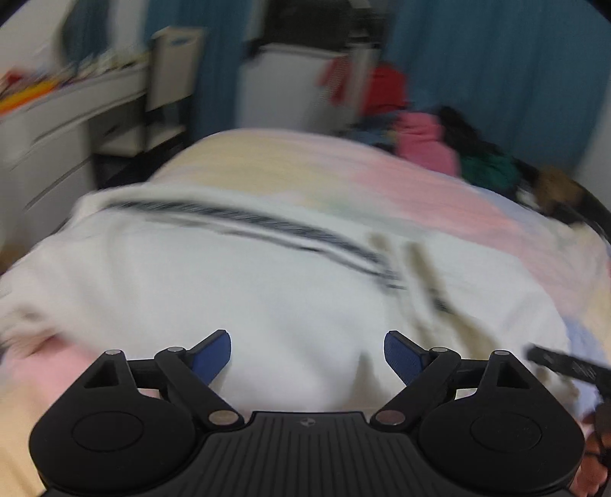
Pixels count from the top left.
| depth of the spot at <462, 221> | 49.9 centimetres |
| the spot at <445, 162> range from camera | 119.5 centimetres |
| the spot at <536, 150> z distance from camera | 136.9 centimetres |
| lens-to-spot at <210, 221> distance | 31.3 centimetres |
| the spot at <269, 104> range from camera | 159.8 centimetres |
